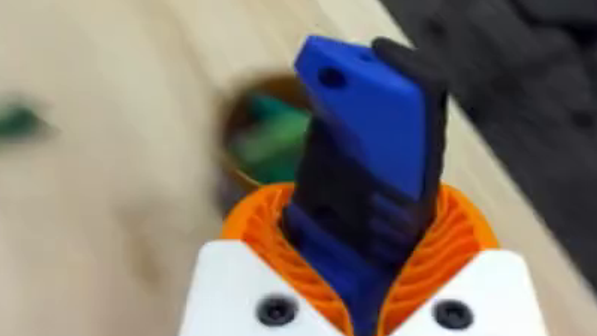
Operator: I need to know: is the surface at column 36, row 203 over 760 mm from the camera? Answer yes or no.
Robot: No
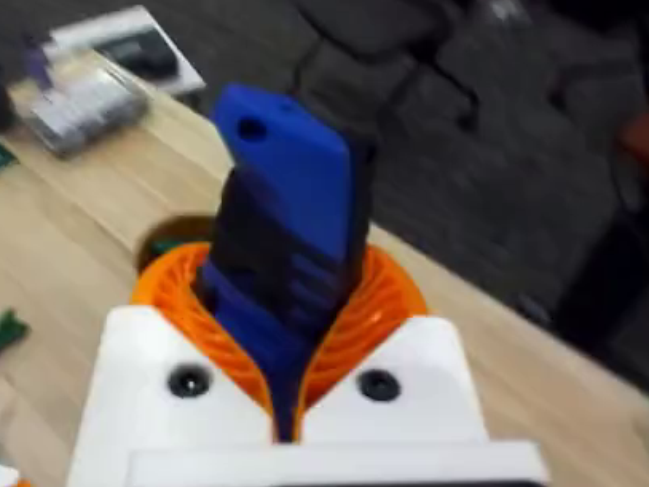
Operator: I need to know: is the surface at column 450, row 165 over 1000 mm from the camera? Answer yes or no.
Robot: Yes
